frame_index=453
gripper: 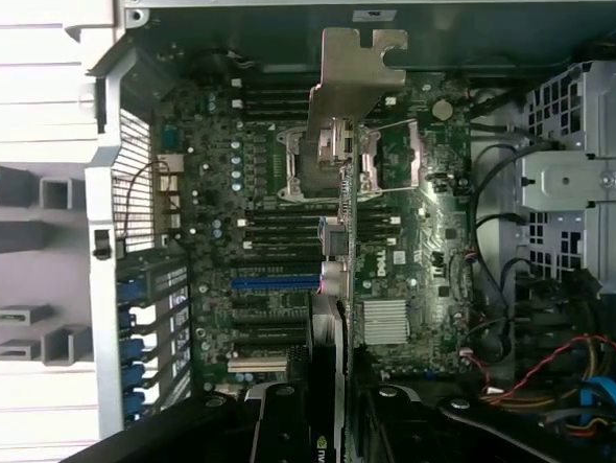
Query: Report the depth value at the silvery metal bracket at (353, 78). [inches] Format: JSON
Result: {"answer_in": 4.4}
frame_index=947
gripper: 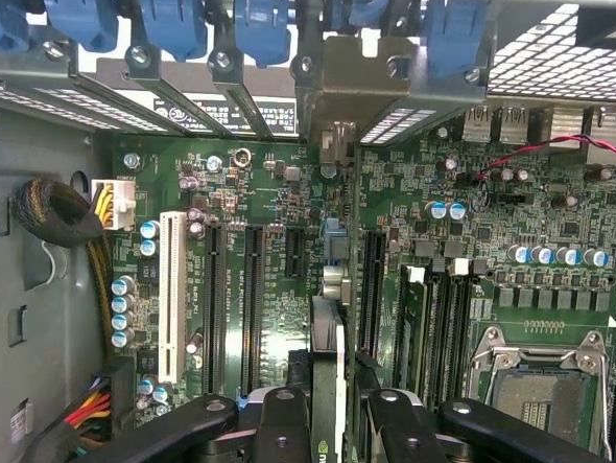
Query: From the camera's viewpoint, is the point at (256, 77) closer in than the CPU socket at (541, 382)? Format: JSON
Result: {"answer": true}
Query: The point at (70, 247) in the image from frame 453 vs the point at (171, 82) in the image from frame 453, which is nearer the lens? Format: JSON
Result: {"answer": "point at (171, 82) in the image from frame 453"}
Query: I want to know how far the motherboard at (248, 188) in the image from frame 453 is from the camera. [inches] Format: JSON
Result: {"answer_in": 16.2}
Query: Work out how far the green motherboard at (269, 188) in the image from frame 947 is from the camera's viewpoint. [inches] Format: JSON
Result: {"answer_in": 8.3}
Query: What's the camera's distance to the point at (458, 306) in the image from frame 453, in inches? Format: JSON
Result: {"answer_in": 16.3}
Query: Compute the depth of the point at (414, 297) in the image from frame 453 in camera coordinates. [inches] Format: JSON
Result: {"answer_in": 16.3}
